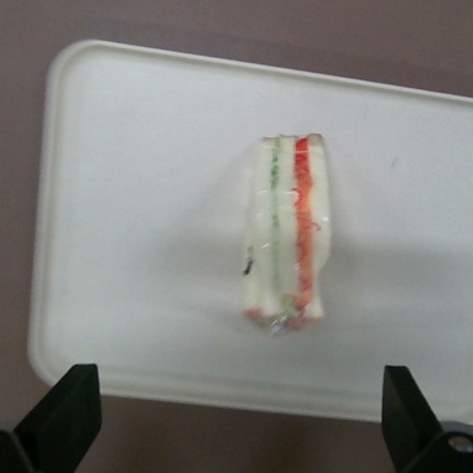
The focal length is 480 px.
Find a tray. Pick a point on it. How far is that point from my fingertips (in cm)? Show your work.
Where the fingertips would meet: at (245, 372), depth: about 16.3 cm
Tray: at (151, 134), depth: about 35.5 cm
Forward = object depth - fingertip depth = 35.5 - 16.3 = 19.2 cm
Right of the fingertips: about -8.3 cm
Down from the fingertips: about -11.4 cm
Straight-line distance = sqrt(forward^2 + right^2 + down^2) = sqrt(19.2^2 + (-8.3)^2 + (-11.4)^2) = 23.8 cm
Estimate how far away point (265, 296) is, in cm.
31.2
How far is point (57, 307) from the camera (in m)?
0.368
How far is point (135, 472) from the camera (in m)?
0.392
